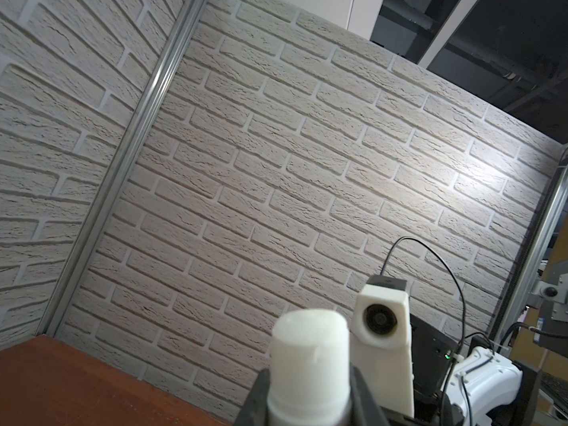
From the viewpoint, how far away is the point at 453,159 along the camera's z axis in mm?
655

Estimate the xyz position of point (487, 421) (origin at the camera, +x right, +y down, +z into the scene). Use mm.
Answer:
(298, 285, 352)

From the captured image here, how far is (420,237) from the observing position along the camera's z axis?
65.5cm

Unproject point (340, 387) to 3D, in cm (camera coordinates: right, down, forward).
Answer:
(1.6, 4.6, 7.2)

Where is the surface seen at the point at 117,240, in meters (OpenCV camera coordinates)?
(-0.413, 0.066, 0.719)

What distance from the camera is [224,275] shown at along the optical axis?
2.266 feet

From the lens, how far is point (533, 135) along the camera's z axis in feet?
2.133

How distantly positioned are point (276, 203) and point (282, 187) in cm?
4.2

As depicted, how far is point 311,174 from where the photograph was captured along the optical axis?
2.231ft

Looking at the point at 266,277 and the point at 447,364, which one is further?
the point at 266,277

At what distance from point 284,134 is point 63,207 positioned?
0.508m

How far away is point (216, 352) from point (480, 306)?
0.687 meters

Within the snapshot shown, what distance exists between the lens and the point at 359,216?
0.667 metres

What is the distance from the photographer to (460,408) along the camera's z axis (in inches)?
11.09

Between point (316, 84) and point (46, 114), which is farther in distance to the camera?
point (316, 84)

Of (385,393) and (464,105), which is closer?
(385,393)

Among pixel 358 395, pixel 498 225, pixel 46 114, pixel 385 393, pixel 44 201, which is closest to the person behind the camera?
pixel 358 395

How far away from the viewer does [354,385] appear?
79mm

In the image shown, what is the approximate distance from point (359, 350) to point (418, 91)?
68.1 cm

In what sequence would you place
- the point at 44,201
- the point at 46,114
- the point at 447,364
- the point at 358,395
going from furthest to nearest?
the point at 44,201 > the point at 46,114 > the point at 447,364 > the point at 358,395

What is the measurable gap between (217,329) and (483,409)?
0.563m

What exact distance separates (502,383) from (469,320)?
0.355 metres

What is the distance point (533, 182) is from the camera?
25.49 inches
